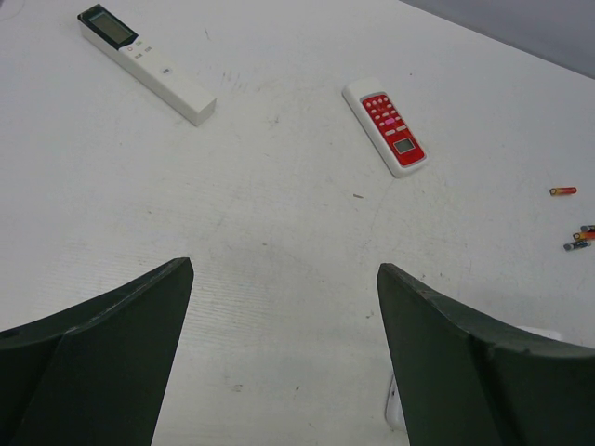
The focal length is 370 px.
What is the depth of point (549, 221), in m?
0.492
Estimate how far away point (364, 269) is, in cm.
38.0
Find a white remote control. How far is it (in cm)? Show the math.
Pixel: (165, 79)
Edges: (135, 76), (156, 50)
Size in the image = sqrt((156 - 135)^2 + (76 - 50)^2) = 33 px
True size: about 3.4 cm
Distance from the camera = focal length * true size / size in the image = 370 * 3.4 / 33 = 38.1 cm
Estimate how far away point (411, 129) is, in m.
0.468
